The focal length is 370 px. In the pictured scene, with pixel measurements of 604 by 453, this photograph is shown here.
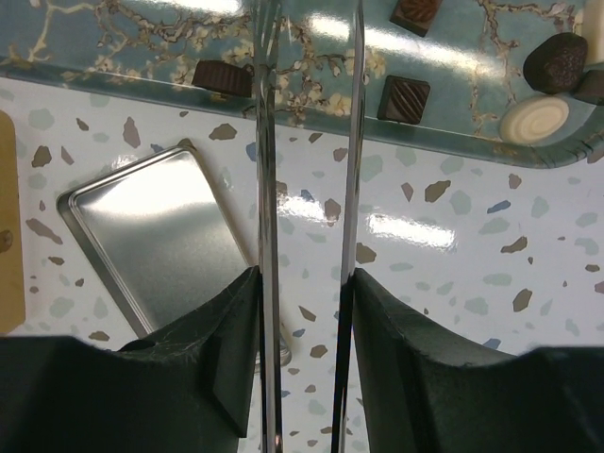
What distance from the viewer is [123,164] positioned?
26.7cm

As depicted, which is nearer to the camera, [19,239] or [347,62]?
[347,62]

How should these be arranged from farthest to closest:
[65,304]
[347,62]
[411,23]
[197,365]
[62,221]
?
[65,304], [62,221], [347,62], [411,23], [197,365]

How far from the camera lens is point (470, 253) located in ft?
0.895

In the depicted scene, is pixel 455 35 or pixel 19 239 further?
pixel 19 239

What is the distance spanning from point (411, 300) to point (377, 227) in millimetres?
67

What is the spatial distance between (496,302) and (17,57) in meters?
0.380

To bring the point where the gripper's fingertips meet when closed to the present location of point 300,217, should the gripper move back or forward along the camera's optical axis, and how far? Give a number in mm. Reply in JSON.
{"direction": "forward", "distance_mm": 123}

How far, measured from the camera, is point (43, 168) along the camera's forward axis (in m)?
0.273

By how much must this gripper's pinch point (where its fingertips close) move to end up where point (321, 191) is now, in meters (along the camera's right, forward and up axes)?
(0.010, 0.115, 0.047)

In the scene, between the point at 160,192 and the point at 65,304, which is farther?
the point at 65,304

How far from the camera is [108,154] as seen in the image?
265 millimetres

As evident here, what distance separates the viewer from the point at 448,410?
53 mm

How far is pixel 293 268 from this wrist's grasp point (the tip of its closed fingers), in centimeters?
13.9

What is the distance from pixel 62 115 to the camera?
0.258m

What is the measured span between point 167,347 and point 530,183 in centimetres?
26.0

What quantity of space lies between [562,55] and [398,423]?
229 mm

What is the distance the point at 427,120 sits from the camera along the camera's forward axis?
0.237 meters

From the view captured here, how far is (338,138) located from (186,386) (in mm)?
215

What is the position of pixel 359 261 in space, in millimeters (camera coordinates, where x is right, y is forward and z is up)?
(38, 282, -22)

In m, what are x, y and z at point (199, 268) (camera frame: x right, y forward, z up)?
(-0.087, 0.293, -0.029)

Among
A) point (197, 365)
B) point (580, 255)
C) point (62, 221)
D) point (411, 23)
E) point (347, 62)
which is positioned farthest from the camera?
point (62, 221)

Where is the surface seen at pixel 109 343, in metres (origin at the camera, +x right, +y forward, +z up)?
(-0.177, 0.327, -0.099)

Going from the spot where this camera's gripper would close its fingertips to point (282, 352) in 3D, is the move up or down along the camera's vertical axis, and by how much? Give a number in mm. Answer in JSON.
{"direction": "down", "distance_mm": 84}

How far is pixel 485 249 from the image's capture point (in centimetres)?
27.1

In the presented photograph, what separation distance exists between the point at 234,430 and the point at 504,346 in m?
0.276

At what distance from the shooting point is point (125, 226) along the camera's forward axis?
285mm
